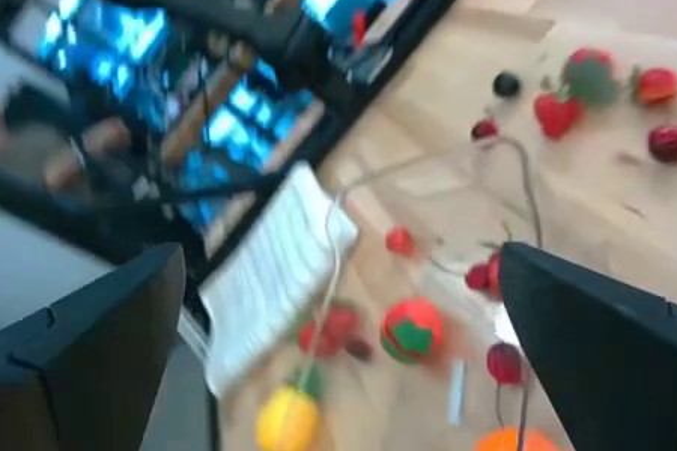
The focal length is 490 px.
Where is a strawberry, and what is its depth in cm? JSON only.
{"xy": [557, 111], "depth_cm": 36.9}
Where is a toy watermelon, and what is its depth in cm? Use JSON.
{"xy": [412, 323], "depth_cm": 34.9}
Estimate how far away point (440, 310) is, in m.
0.385
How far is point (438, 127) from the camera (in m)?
0.519
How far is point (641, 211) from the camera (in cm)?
30.3
